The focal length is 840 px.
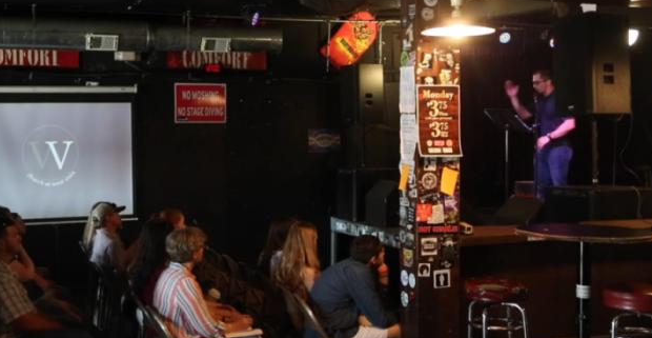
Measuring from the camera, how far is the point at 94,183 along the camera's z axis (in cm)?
839

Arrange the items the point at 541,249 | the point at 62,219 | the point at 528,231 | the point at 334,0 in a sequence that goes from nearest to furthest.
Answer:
the point at 528,231, the point at 541,249, the point at 334,0, the point at 62,219

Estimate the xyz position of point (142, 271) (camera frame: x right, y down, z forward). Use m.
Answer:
(-1.10, 0.61, 5.00)

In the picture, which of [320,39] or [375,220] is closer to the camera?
[375,220]

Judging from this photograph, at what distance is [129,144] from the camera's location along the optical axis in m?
8.52

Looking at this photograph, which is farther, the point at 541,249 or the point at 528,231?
the point at 541,249

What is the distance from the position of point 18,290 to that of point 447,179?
2.50 metres

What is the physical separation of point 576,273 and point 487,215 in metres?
4.19

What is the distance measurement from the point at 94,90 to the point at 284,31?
6.87ft

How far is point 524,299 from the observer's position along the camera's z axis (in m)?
4.81

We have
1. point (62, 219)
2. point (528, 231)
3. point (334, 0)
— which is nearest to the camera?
point (528, 231)

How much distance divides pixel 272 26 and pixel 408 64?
3.98m

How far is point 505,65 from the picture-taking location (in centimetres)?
1015

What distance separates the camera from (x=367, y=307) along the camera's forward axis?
4.78 metres

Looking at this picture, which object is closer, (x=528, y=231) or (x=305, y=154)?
(x=528, y=231)

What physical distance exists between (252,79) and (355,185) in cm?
178

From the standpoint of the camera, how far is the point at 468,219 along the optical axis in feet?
24.0

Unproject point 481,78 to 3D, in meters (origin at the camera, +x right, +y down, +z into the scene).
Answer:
(1.86, -1.09, 10.11)

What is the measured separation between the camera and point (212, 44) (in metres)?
7.84

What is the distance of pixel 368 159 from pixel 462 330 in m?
4.01

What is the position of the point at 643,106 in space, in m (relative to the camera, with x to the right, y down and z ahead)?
(3.58, -0.70, 9.54)

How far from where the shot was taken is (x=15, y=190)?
8.12 meters

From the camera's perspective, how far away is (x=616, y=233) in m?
4.46
